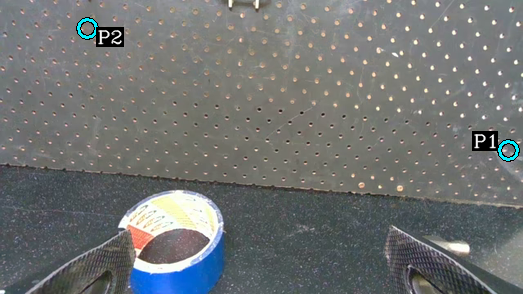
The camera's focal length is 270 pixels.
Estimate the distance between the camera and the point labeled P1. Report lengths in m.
0.328 meters.
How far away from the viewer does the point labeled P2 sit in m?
0.297 meters.
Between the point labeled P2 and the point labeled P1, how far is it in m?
0.519 meters.
